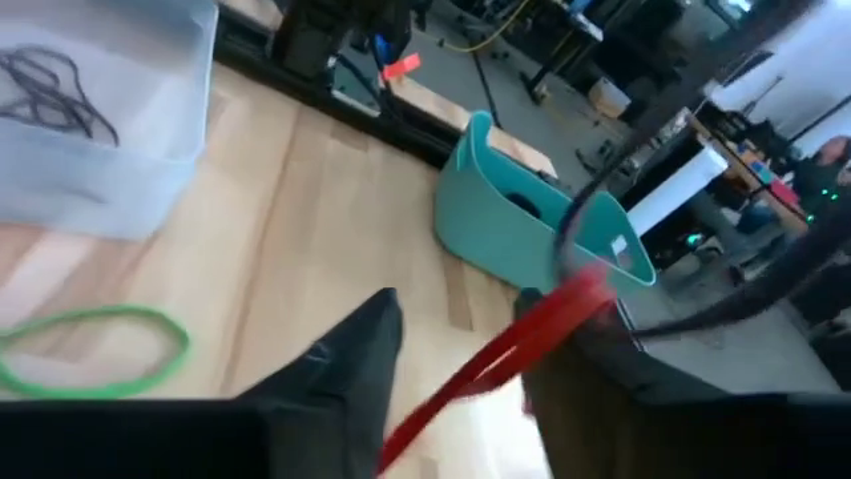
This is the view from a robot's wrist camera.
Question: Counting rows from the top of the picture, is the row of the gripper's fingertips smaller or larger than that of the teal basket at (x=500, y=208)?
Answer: larger

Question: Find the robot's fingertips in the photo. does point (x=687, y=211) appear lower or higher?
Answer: higher

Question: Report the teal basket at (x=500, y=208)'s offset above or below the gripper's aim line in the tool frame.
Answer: down 4.1 centimetres

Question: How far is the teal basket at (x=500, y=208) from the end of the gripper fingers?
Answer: roughly 22.8 centimetres

